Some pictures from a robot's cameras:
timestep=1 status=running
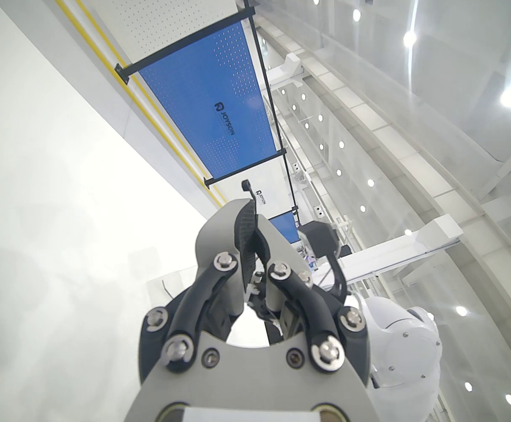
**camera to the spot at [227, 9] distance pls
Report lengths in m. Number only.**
1.3

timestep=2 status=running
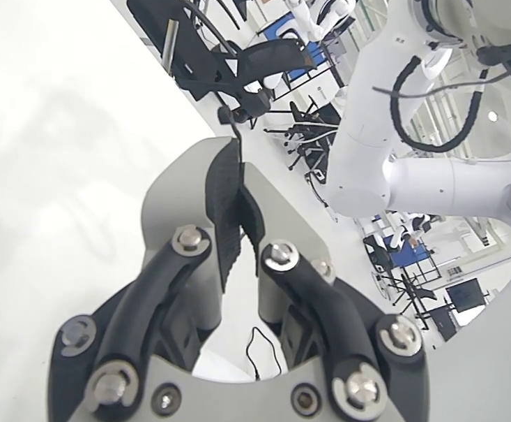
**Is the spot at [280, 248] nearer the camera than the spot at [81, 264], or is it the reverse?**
spot at [280, 248]

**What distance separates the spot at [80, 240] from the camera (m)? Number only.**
0.3

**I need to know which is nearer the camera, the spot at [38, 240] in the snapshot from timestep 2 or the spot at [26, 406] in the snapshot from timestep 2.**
spot at [26, 406] in the snapshot from timestep 2

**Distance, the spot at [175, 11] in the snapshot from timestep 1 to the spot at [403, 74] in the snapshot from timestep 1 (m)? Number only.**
4.0

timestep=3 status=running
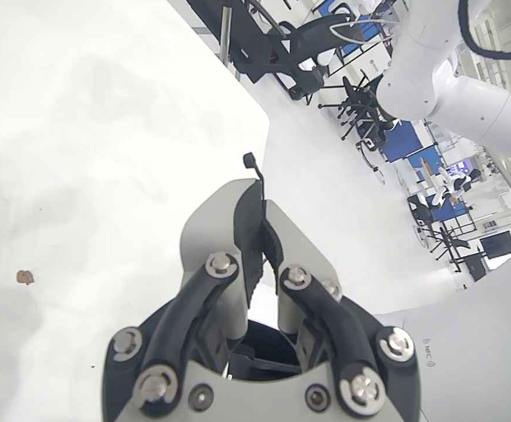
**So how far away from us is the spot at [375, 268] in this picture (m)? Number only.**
2.9

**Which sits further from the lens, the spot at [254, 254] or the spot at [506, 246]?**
spot at [506, 246]

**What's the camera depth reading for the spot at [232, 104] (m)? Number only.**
0.6

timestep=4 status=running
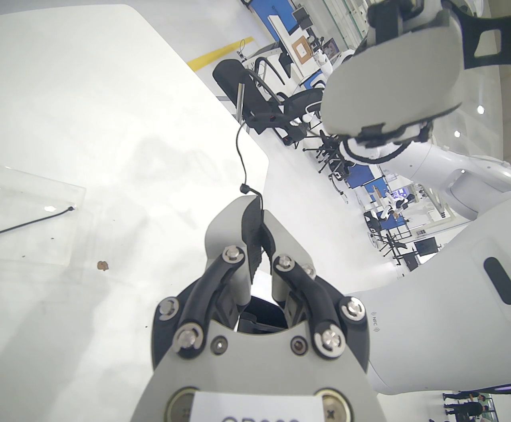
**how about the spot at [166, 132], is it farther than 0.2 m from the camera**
yes

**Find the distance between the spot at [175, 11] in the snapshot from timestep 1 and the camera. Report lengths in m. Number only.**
1.3

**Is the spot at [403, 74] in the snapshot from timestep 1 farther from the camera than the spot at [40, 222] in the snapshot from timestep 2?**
yes

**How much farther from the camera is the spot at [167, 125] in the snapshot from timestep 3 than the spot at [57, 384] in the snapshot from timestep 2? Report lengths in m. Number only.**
0.4

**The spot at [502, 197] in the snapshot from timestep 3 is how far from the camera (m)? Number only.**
4.9

